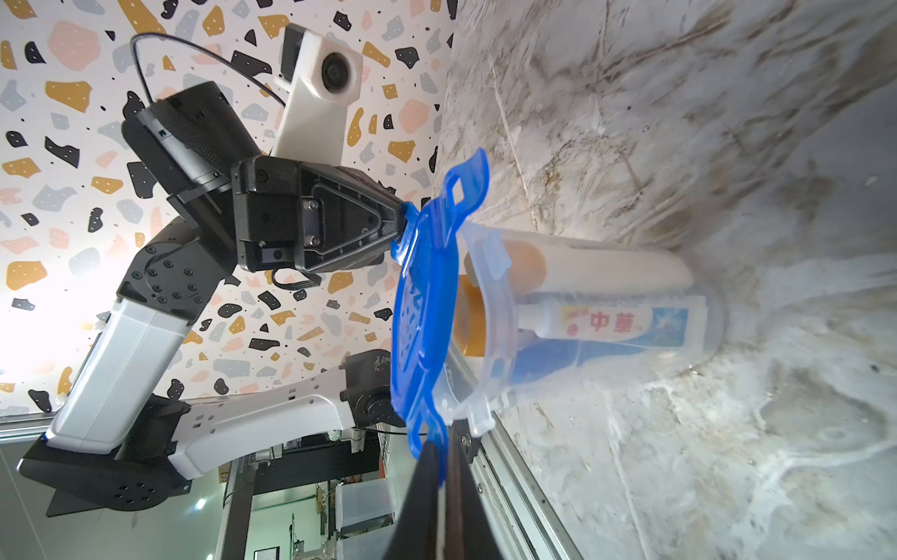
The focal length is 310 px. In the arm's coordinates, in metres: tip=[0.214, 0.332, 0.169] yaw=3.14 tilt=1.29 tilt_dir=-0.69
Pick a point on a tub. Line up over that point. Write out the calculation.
Tub: at (704, 339)
Spot straight below the gripper: (749, 419)
Gap right in the image: about -0.010 m
Gap up in the image: about 0.035 m
Image right, in the arm's axes = (cos(yaw), sin(yaw)) = (cos(3.14), sin(3.14)) = (-1.000, 0.002)
Image up, in the arm's axes = (-sin(yaw), cos(yaw)) = (-0.002, -1.000)
Move = gap right * image right + gap up * image up = -0.010 * (-1.000, 0.002) + 0.035 * (-0.002, -1.000) = (0.010, -0.035) m
Target = tip + move = (0.214, 0.332) + (0.010, -0.035) = (0.224, 0.297) m
Length of the move = sqrt(0.010^2 + (-0.035)^2) = 0.036 m
Lined up to begin with (within 0.02 m)? 0.036 >= 0.02, so no
